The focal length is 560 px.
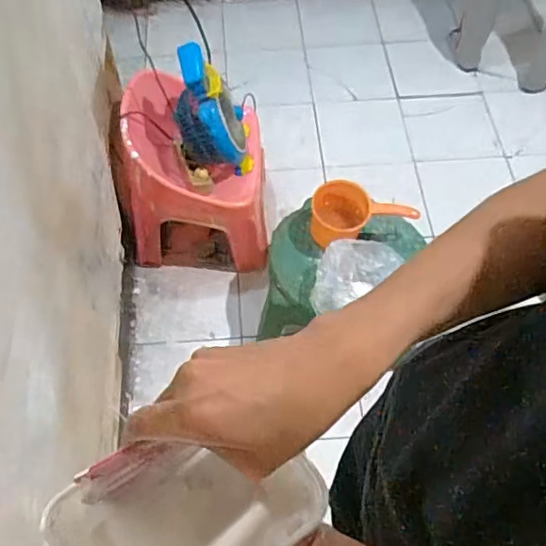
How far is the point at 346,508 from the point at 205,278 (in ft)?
4.13

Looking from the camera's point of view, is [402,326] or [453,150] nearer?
[402,326]

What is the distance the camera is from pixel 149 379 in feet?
4.76

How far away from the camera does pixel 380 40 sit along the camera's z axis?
219.7 cm

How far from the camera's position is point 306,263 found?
135.1cm

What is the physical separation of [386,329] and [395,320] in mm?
11

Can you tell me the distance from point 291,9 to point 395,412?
2.23 metres

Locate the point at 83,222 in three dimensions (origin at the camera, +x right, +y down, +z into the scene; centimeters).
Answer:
(-37.7, -9.9, 110.3)

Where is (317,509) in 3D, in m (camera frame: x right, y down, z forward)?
(0.031, 0.167, 0.382)

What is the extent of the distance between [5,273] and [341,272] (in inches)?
27.18

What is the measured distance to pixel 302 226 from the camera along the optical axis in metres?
1.39

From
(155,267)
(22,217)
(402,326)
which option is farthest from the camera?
(155,267)

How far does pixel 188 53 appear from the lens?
1251 millimetres

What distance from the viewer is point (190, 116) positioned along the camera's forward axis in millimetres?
1345

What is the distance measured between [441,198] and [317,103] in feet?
1.76

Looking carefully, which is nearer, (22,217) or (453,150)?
(22,217)

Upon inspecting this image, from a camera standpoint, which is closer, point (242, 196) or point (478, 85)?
point (242, 196)

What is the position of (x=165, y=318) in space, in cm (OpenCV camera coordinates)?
(-30.0, 12.8, 153.2)

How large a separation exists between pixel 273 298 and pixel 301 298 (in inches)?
6.03

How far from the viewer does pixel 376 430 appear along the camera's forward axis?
445 mm

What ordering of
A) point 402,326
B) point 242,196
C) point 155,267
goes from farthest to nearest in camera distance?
point 155,267
point 242,196
point 402,326

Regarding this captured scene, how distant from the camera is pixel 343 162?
1.84 m

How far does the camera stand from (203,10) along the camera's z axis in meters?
2.20
